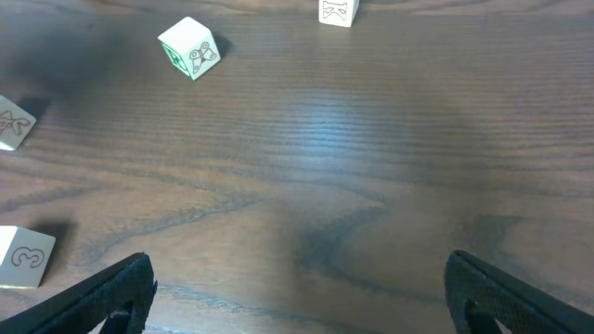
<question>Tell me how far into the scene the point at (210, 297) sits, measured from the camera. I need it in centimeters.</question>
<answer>16.8 centimeters</answer>
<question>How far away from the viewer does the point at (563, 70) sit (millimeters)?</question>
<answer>220 millimeters</answer>
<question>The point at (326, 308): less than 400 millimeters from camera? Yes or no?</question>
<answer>Yes</answer>
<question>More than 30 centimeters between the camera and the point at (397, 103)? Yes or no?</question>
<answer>No</answer>
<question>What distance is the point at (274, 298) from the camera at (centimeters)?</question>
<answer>16.6 centimeters</answer>
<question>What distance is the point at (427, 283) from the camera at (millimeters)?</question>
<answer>163 millimeters</answer>
